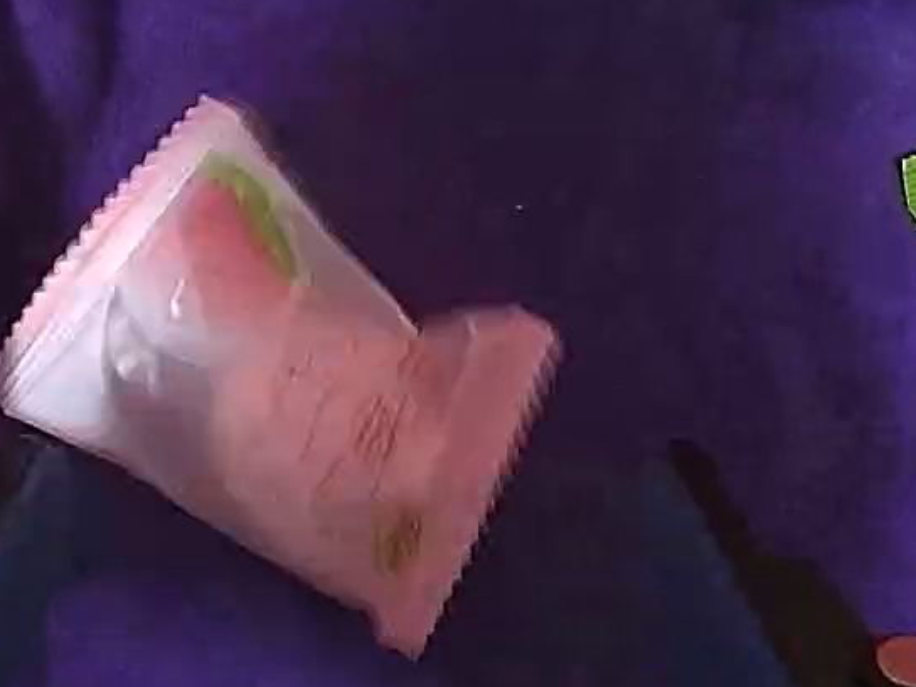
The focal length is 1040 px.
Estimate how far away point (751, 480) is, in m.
0.174
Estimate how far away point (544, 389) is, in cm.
17.3
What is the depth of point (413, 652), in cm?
14.8
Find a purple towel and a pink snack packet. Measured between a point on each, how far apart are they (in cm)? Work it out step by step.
Purple towel: pixel (541, 66), depth ≈ 19.6 cm
Pink snack packet: pixel (280, 369), depth ≈ 14.1 cm
Gap across the image ≈ 6.7 cm
Depth gap = 19.6 - 14.1 = 5.5 cm
Straight-line distance = √(gap across the image² + depth gap²) = √(6.7² + 5.5²) = 8.7 cm
